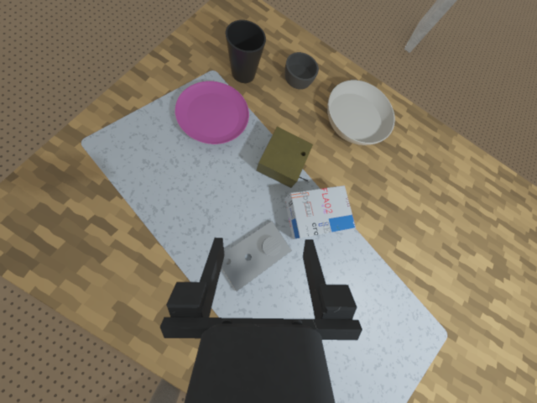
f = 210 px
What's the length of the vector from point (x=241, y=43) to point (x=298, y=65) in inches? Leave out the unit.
5
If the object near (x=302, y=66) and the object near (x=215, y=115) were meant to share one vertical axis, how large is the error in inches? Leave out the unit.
8
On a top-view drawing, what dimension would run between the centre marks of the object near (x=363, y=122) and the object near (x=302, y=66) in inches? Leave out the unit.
6
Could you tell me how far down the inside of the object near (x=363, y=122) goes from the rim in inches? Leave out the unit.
1
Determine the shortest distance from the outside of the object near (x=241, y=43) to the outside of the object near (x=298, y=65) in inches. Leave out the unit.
2
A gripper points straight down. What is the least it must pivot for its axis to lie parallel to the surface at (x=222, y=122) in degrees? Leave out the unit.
90
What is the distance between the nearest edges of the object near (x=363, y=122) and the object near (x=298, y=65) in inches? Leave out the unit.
2
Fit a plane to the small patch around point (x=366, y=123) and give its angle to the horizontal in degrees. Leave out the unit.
0
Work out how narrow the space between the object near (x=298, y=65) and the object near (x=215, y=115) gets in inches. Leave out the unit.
4
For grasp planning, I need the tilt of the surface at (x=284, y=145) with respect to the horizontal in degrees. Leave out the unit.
0
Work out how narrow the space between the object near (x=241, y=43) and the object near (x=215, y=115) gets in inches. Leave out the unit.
1
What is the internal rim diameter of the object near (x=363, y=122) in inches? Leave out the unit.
6
